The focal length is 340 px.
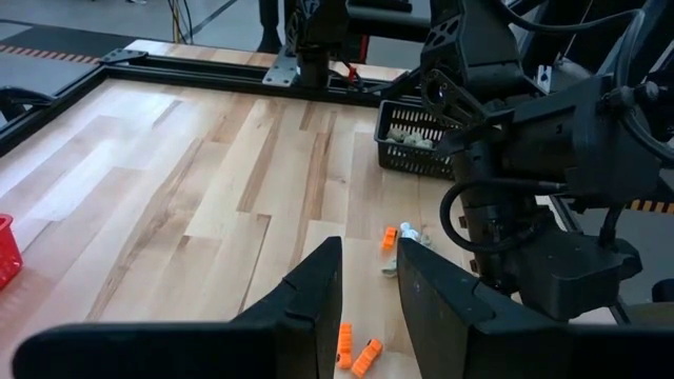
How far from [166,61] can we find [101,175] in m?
0.305

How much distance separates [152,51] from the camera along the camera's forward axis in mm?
671

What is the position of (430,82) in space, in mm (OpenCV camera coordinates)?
(72, -88, 274)

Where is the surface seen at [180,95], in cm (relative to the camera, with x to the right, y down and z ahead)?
(-27.1, -16.6, 57.7)

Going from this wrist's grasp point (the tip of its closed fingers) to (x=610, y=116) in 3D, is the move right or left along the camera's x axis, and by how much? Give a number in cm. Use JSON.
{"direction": "right", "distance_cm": 14.0}

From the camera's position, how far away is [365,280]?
13.58 inches

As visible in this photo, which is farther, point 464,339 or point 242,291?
point 242,291

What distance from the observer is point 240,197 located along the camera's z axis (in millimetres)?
416

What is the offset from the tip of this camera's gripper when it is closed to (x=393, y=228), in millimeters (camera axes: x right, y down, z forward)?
(50, 22, 277)

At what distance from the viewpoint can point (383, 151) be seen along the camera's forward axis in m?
0.453

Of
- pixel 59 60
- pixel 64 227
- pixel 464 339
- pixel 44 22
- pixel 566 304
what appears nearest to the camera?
pixel 464 339

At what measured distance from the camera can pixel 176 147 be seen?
0.474m

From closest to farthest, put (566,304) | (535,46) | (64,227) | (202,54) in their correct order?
1. (566,304)
2. (64,227)
3. (535,46)
4. (202,54)

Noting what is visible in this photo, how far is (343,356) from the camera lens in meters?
0.280

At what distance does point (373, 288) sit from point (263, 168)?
22.1cm

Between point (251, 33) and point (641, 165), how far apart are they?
324.0 centimetres

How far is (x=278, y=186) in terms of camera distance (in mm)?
434

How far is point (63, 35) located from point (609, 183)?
3.665m

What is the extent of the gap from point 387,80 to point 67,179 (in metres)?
0.513

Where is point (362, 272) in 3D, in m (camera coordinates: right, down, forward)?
(0.023, 0.082, 0.352)

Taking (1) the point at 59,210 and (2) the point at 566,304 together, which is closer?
(2) the point at 566,304

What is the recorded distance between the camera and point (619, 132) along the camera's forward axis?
189 mm

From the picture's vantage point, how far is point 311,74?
0.582 metres

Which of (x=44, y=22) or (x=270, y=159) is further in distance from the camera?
(x=44, y=22)

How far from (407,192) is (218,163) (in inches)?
9.99

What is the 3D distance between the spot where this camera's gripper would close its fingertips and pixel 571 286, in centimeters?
16.5

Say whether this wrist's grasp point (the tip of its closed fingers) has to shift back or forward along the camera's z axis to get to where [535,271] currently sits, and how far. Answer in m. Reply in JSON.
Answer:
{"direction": "forward", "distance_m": 0.118}
